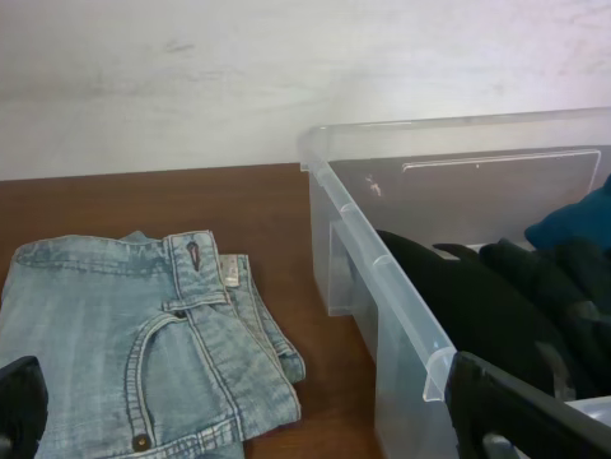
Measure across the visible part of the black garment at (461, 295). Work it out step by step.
Physical span ~ 16.0 cm
Endpoints: (391, 233), (571, 394)
Span in pixels = sqrt((571 - 391)**2 + (394 - 233)**2) = 241 px
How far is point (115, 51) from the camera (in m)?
0.530
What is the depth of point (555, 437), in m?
0.063
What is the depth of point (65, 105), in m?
0.559
